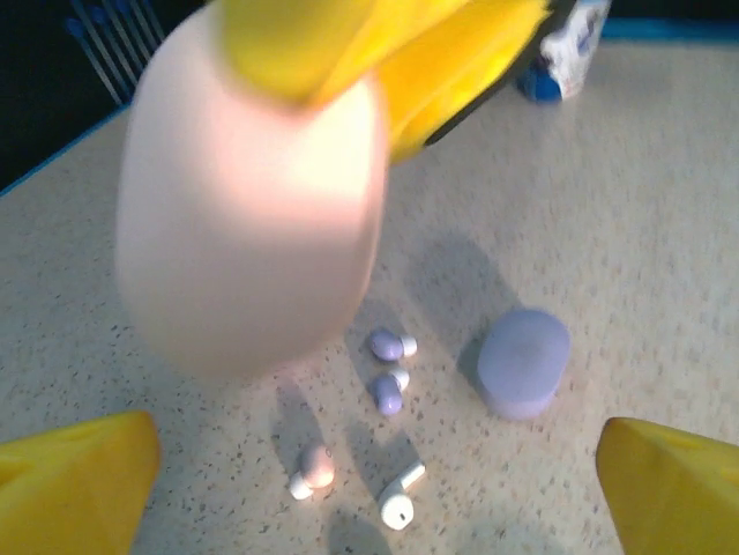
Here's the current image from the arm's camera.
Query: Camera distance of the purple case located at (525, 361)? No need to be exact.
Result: 221mm
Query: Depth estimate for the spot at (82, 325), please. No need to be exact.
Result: 316mm
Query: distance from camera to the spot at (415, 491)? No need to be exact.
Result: 213mm
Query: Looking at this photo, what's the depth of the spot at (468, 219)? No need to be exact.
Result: 334mm
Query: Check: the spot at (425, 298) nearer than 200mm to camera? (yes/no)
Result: no
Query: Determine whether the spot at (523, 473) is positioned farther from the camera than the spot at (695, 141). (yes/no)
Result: no
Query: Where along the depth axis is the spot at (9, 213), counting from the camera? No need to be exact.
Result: 429mm
